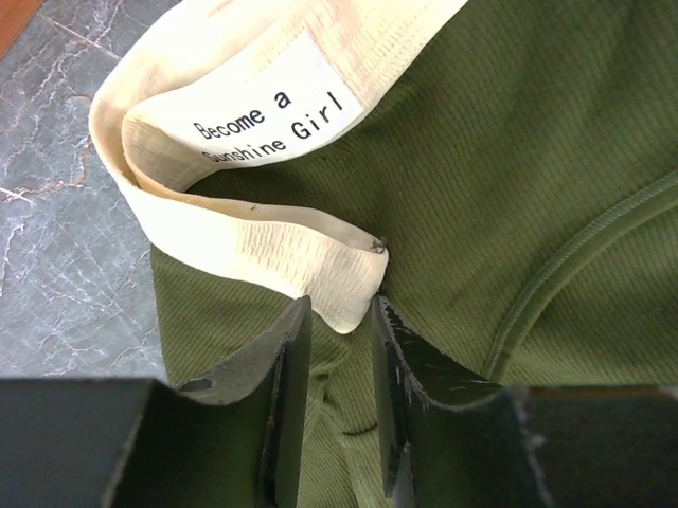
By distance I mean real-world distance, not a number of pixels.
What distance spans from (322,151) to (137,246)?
0.313 feet

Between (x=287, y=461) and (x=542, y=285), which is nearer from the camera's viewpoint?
(x=287, y=461)

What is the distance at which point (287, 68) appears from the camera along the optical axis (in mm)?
109

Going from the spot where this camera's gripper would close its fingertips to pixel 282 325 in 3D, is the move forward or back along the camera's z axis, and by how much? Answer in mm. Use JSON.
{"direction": "back", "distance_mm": 36}

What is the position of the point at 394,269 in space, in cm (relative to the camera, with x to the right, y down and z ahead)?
(1.8, 0.5, 14.7)

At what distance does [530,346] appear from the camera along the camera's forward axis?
146 millimetres

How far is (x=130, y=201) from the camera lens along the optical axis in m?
0.13

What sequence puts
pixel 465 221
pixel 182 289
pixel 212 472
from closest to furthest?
pixel 212 472 → pixel 465 221 → pixel 182 289

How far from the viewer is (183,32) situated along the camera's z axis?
120mm

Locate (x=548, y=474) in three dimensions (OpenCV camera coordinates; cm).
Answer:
(1.5, 1.6, 3.0)

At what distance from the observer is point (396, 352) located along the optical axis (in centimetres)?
9.3

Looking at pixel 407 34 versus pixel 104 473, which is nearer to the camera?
pixel 104 473

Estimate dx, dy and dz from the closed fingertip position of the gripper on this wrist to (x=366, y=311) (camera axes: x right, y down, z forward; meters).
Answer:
(0.009, 0.002, 0.003)

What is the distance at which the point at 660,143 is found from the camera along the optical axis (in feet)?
0.39

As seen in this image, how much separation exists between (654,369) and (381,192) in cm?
10.8

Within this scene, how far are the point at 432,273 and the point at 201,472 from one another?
0.360 feet

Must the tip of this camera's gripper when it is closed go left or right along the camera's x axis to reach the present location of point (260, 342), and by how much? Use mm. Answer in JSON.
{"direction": "left", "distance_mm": 19}

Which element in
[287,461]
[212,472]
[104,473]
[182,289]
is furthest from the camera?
[182,289]

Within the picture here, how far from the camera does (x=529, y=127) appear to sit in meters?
0.12

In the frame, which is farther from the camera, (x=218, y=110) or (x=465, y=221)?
(x=465, y=221)

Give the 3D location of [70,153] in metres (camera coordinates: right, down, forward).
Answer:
(-0.112, -0.041, 0.167)

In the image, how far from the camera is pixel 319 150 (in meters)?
0.14

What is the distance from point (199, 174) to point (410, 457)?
0.12 m

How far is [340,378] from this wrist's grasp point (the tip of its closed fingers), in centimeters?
3.7

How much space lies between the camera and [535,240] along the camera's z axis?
133 mm

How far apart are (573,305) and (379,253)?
0.221 feet

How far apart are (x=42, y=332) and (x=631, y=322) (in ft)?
0.86
